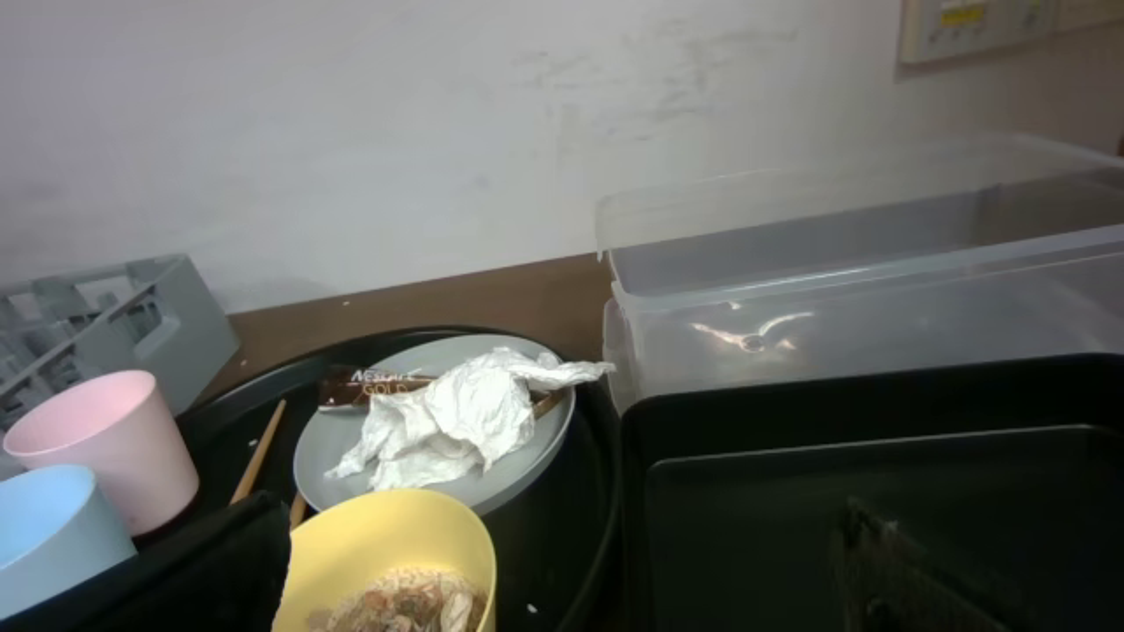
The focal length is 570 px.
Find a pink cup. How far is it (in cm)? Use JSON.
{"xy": [115, 439], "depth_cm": 31.6}
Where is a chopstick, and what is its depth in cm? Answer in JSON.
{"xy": [255, 459], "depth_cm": 39.4}
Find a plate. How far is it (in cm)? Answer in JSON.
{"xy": [489, 488], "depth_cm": 33.1}
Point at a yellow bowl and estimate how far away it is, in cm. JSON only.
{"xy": [404, 527], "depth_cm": 28.1}
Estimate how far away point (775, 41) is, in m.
0.531
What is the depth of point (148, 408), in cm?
33.3
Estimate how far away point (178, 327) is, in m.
0.497
